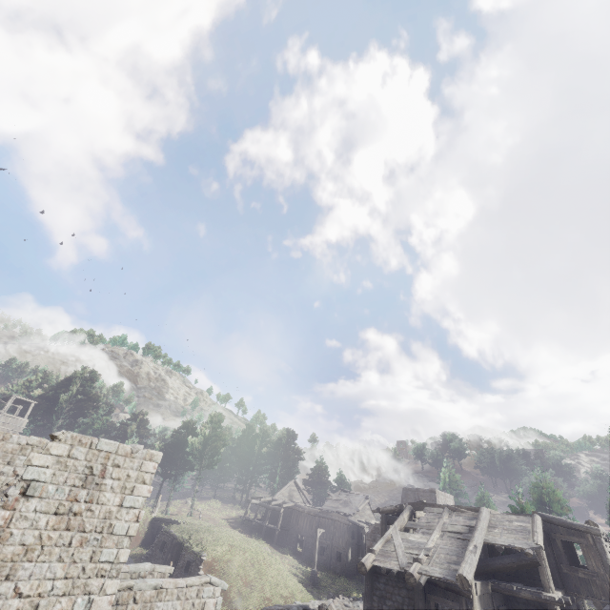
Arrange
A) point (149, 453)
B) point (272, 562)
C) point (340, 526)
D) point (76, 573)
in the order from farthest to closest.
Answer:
point (340, 526)
point (272, 562)
point (149, 453)
point (76, 573)

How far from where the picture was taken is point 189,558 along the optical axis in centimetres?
2398

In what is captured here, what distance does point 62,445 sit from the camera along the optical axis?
1096 centimetres

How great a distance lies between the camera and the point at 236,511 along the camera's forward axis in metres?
54.4

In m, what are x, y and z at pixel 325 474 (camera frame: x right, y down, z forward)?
(4.93, 40.73, 73.44)

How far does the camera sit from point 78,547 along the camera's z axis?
10.5m

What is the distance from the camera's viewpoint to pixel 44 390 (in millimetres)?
50094

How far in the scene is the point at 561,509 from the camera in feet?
99.8

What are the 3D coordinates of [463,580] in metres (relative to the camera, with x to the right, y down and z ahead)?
(6.62, 11.51, 12.72)

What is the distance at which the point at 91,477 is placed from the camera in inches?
447

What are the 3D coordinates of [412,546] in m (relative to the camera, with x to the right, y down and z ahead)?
(5.55, 12.51, 15.80)

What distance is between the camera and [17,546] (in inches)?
374

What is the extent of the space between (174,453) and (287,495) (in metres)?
19.5

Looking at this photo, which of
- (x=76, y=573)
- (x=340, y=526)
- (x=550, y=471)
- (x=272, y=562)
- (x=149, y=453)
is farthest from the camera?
(x=550, y=471)

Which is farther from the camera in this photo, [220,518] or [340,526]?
[220,518]

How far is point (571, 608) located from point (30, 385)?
67.7 meters

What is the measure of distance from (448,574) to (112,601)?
13.4 meters

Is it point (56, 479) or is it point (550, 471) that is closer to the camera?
point (56, 479)

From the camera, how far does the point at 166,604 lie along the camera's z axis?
1293cm

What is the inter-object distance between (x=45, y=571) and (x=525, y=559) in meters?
19.1

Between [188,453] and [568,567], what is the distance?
44.9 metres

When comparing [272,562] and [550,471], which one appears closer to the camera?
[272,562]

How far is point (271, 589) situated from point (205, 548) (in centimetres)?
637
